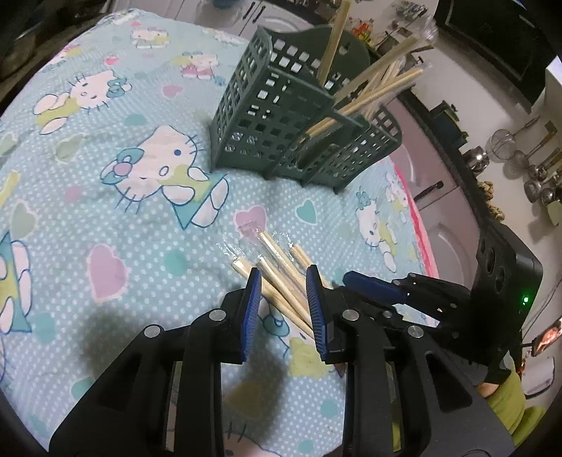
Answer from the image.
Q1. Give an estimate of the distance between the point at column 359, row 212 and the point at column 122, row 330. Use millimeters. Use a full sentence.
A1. In the real scene, the point at column 359, row 212 and the point at column 122, row 330 are separated by 289 millimeters, point to point.

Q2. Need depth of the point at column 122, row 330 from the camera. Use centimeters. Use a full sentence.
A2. The z-distance from the camera to the point at column 122, row 330 is 9.1 centimeters.

